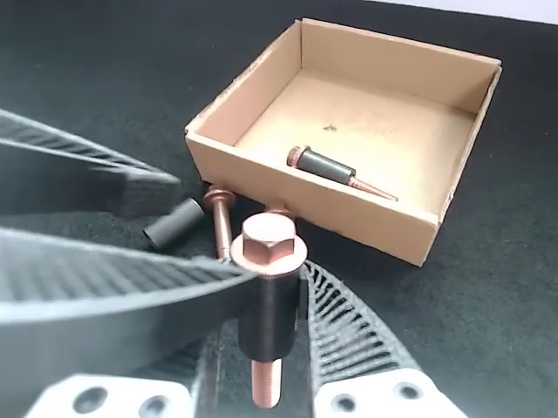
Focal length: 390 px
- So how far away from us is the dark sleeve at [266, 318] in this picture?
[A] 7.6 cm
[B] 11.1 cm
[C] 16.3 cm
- B
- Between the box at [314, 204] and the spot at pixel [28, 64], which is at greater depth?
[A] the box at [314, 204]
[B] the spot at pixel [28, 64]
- B
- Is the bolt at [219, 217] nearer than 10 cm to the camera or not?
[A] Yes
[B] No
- B
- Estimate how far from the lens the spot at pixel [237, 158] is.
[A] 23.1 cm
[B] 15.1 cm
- A
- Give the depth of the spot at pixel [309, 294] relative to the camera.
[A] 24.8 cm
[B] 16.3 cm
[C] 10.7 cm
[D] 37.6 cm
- C
